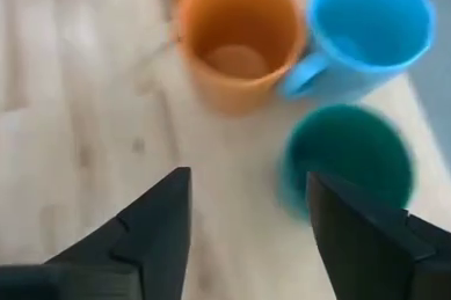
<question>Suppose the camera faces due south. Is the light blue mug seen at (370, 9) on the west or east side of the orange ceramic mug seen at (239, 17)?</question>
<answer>west</answer>
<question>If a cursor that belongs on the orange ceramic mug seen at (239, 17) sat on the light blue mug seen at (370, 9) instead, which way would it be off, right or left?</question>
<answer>right</answer>
